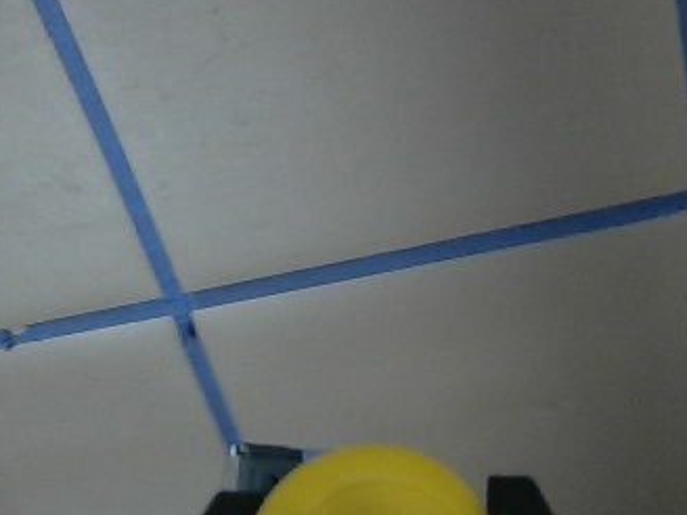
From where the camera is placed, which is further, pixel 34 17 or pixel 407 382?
pixel 407 382

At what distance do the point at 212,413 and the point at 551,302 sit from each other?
0.178 metres

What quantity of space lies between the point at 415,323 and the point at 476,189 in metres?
0.075

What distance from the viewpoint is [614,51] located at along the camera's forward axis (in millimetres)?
371

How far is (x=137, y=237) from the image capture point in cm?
43.9

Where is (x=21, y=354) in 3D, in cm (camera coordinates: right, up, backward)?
(-16.1, -4.9, -48.4)

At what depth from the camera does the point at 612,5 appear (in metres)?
0.361

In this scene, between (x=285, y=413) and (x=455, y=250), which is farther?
(x=285, y=413)

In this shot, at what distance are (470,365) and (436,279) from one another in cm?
5.0

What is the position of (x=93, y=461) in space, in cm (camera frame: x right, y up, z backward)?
(-13.3, -10.8, -52.0)

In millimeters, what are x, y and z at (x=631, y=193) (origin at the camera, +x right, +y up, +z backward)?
(118, 27, -404)

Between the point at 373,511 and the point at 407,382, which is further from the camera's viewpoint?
the point at 407,382

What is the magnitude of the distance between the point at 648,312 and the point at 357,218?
0.135m

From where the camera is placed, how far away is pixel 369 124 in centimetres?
39.7

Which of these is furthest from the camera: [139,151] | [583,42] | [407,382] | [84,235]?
[407,382]

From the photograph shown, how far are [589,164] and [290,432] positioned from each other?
203mm

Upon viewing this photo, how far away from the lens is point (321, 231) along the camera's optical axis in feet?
1.405

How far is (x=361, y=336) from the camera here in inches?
17.99

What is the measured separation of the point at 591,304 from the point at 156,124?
206 mm

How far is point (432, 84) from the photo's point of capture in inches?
15.17

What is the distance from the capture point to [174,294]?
17.88 inches

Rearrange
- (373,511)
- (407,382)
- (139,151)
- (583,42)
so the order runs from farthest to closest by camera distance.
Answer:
(407,382), (139,151), (583,42), (373,511)

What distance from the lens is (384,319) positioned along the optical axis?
0.451 m
